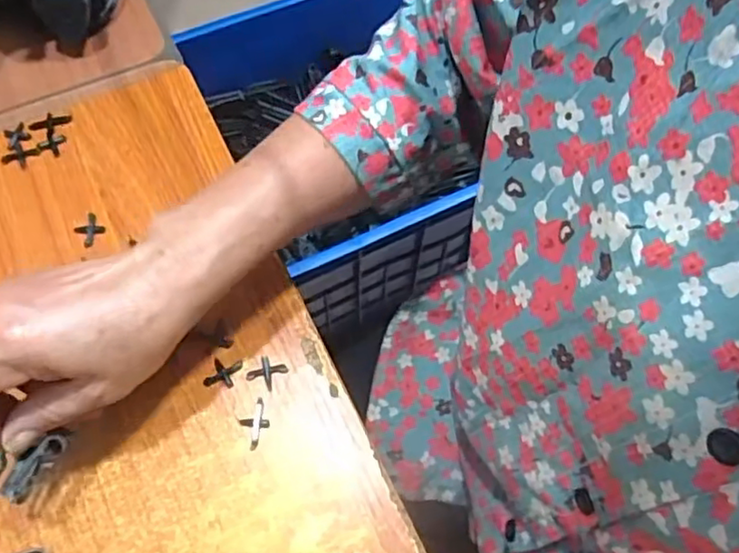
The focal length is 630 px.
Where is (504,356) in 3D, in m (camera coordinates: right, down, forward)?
(0.065, 0.038, 0.301)

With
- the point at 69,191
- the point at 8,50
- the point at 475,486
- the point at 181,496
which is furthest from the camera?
the point at 8,50

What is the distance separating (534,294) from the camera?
280 millimetres

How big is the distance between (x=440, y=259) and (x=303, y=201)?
62.2 cm

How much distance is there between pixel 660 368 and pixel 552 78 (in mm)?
119

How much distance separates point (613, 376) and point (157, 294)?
211 millimetres

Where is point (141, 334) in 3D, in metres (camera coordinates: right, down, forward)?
(-0.109, 0.028, 0.305)

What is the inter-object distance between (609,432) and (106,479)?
272mm

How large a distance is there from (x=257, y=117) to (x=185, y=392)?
0.69 meters

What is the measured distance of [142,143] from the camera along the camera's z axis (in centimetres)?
45.6

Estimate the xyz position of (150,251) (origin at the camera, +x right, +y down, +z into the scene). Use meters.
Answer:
(-0.109, -0.012, 0.319)

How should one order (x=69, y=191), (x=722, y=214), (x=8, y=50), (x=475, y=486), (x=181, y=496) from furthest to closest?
(x=8, y=50)
(x=69, y=191)
(x=475, y=486)
(x=181, y=496)
(x=722, y=214)

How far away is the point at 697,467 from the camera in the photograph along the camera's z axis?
0.706ft

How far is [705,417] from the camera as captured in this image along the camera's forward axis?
211 millimetres

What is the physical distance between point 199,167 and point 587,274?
30.1cm

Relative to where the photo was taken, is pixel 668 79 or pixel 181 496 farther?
pixel 181 496

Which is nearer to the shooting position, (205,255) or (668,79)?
(668,79)

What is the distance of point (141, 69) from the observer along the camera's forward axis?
48.6 centimetres

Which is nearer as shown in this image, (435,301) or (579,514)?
(579,514)

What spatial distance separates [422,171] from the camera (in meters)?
0.39

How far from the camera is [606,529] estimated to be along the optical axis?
0.27 metres

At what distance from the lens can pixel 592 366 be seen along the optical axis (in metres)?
0.25

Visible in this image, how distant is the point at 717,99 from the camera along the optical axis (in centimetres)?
20.1
